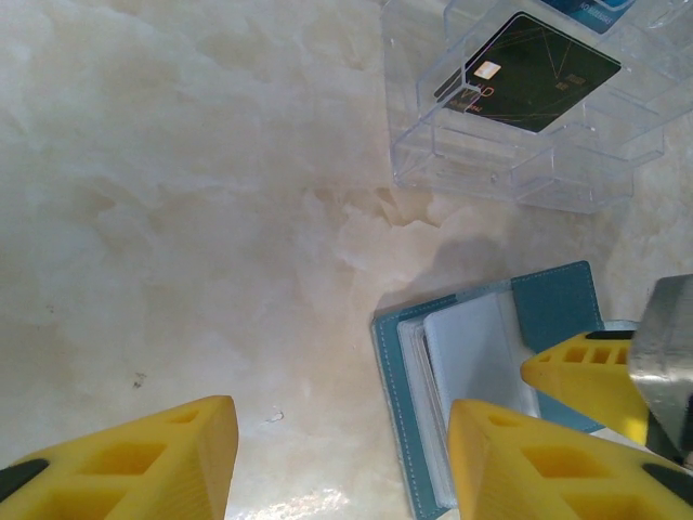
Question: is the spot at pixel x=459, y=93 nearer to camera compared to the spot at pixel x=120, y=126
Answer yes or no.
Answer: no

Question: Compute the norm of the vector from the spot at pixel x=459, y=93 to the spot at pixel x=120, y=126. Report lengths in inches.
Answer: The 3D distance between the spot at pixel x=459, y=93 and the spot at pixel x=120, y=126 comes to 6 inches.

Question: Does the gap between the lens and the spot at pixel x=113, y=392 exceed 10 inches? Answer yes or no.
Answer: no

